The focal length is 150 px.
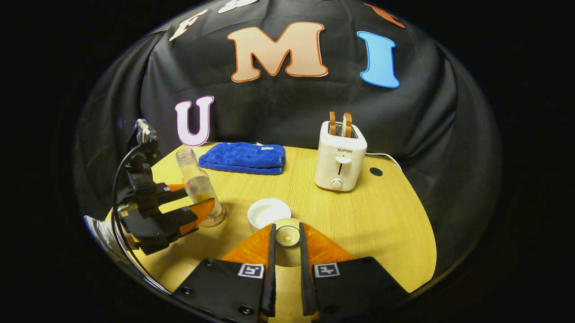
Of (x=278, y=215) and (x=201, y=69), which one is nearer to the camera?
(x=278, y=215)

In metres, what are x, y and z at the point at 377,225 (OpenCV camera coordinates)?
(0.220, 0.168, 0.279)

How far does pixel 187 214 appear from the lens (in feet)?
0.605

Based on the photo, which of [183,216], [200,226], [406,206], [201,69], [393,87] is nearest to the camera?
[183,216]

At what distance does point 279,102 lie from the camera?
538 millimetres

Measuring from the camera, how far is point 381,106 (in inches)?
16.86

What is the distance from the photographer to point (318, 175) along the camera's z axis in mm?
400

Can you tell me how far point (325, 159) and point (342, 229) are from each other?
0.201 m

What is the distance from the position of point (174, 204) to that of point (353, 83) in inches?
30.94

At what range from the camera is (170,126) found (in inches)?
21.72

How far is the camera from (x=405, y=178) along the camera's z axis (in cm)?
42.8

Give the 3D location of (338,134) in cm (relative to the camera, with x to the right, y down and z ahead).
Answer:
(16.0, -11.4, 43.1)

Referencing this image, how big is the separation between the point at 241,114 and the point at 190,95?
1.000ft

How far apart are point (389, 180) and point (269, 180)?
1.409 ft

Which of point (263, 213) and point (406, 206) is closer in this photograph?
point (263, 213)

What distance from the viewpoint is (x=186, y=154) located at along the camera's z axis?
8.57 inches

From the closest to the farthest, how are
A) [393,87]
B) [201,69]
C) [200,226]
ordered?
[200,226] < [393,87] < [201,69]

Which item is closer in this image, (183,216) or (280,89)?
(183,216)

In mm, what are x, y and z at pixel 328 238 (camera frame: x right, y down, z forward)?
(35, 72, 107)

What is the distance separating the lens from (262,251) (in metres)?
0.090

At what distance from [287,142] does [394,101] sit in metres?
0.518

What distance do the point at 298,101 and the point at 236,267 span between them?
0.590 metres

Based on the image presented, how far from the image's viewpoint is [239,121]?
0.626 m
